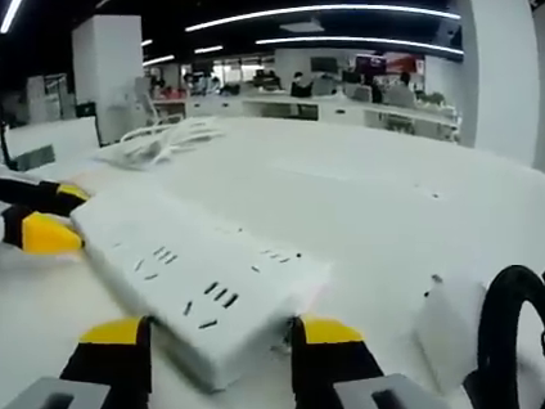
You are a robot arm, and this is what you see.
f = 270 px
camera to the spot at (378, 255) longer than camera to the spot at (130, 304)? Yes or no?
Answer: Yes.
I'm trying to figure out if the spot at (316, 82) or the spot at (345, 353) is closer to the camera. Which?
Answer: The spot at (345, 353).
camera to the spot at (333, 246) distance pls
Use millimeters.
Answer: 217 millimetres.
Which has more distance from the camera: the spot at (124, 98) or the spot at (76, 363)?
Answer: The spot at (124, 98).
